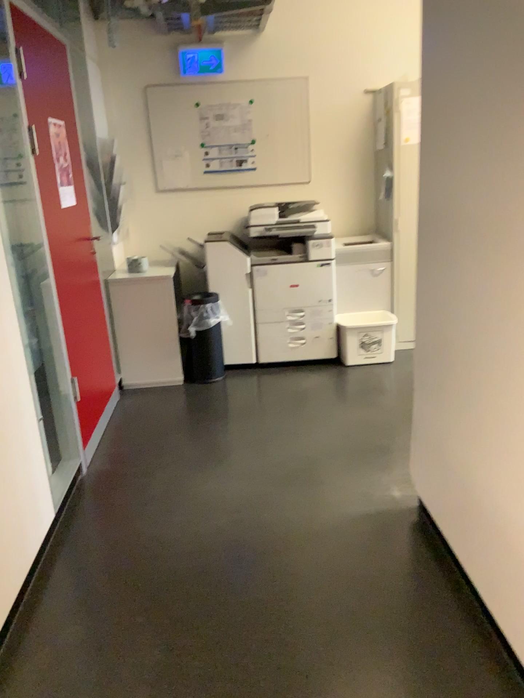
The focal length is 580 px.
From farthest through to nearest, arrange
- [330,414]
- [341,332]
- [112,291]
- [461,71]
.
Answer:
[341,332] > [112,291] > [330,414] > [461,71]

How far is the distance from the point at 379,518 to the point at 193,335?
1959 mm

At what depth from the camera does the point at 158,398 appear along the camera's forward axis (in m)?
3.80

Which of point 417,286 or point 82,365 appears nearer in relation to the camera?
point 417,286

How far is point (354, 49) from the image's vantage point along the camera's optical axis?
14.2ft

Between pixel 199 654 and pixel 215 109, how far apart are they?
3755 millimetres

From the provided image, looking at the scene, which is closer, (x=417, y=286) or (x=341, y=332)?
(x=417, y=286)

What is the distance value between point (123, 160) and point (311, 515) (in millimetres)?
3097

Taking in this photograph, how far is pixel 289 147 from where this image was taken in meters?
4.47

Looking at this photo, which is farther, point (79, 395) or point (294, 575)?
point (79, 395)

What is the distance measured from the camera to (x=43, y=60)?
111 inches

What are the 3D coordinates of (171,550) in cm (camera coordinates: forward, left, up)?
(224, 34, -81)

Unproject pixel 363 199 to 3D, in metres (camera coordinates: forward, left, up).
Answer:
(4.64, -0.82, 1.14)

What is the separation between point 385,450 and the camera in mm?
2918

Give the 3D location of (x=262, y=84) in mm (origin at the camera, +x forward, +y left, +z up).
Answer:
(4340, -9, 1923)

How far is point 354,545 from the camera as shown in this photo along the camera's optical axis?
2207 millimetres

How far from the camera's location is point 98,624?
74.8 inches

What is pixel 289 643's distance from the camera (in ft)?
5.81

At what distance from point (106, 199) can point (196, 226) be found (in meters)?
0.80

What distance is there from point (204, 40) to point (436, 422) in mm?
3476

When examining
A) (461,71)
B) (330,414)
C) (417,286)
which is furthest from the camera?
(330,414)

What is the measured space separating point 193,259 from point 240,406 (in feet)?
4.90

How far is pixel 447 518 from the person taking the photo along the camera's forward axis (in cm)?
204
